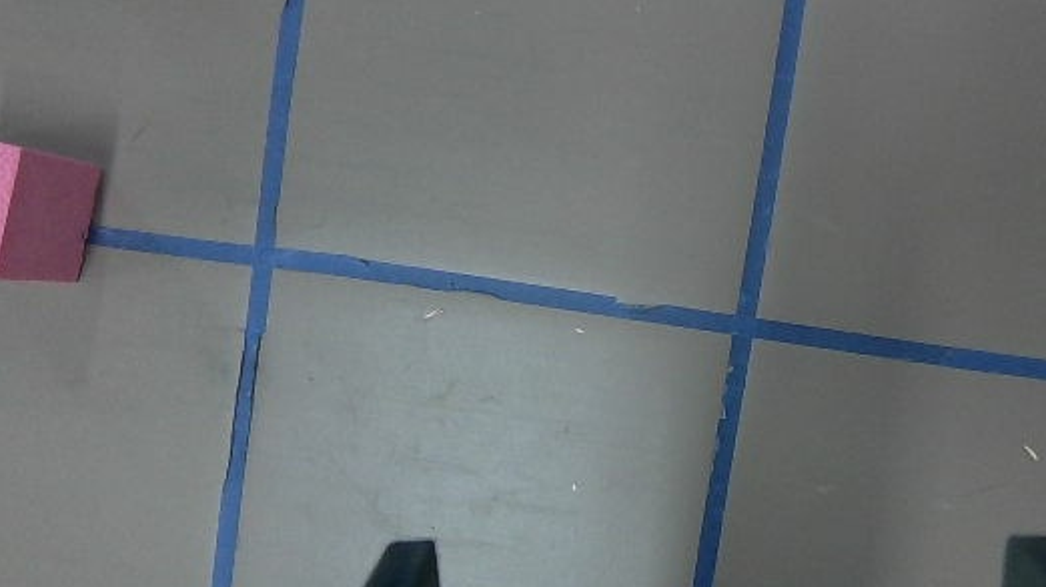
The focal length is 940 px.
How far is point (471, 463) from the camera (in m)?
0.466
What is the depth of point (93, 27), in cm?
45.8
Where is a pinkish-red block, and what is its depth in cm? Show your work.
Pixel: (45, 193)
Edge pixels: (44, 278), (48, 154)
Size in the image = sqrt((48 - 44)^2 + (278 - 154)^2) = 124 px
Physical size ≈ 5.8 cm
Distance from the camera = focal length * physical size / size in the image = 940 * 5.8 / 124 = 44.0 cm
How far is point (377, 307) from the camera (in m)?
0.462
